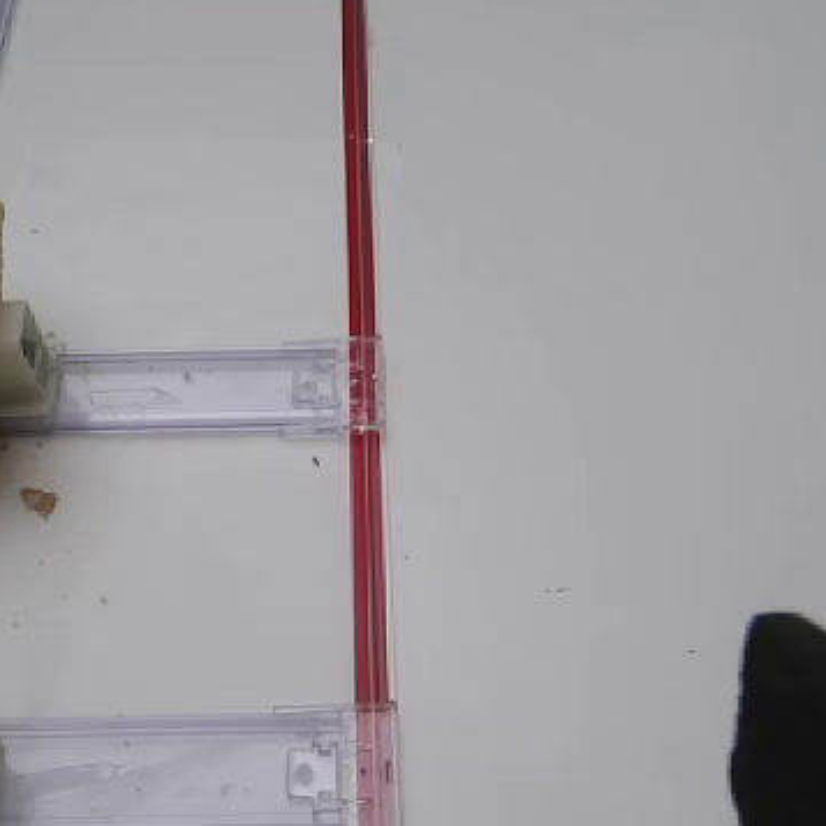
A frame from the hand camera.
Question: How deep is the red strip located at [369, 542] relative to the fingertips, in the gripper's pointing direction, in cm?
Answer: 22 cm.

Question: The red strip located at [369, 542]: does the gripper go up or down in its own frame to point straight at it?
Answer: Down.

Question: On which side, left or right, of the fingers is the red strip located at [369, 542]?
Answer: right

